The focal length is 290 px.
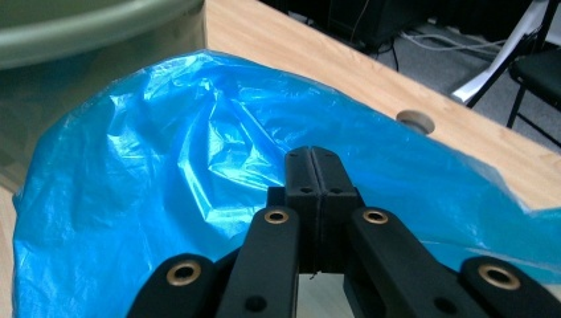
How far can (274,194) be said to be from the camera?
9.2 cm

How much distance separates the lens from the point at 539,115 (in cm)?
133.2

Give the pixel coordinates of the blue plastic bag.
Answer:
(164, 172)

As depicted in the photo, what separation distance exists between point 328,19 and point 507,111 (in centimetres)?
103.3

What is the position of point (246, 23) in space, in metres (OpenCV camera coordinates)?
(-0.065, -0.264, 0.561)

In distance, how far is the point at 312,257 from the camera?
0.082m

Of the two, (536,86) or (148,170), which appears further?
(536,86)

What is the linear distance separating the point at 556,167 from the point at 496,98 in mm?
1385

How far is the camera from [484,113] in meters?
1.366

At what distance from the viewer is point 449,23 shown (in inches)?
74.09

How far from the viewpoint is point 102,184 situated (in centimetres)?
14.2

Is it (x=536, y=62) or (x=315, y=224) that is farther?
(x=536, y=62)

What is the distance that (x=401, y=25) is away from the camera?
1718 millimetres

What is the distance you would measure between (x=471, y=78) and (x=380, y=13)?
61.8 cm

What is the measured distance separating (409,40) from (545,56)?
1063mm

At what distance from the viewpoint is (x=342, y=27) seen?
64.02 inches

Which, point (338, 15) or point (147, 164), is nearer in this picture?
point (147, 164)

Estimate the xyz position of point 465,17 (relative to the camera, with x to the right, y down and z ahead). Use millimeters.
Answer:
(1168, -887, 1800)
